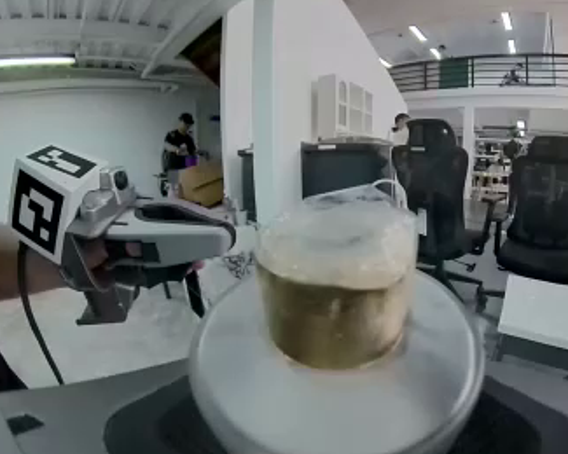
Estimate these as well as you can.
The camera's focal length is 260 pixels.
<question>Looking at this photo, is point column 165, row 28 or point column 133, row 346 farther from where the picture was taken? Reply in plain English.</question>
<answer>point column 165, row 28</answer>
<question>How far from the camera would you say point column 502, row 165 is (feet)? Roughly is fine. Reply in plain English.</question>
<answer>About 16ft.</answer>
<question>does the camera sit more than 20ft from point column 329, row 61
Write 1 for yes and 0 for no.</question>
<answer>0</answer>
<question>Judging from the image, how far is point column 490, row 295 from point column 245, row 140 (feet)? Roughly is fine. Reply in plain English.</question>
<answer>About 8ft apart.</answer>
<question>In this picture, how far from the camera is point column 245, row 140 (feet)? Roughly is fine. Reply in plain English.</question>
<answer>8ft, roughly.</answer>
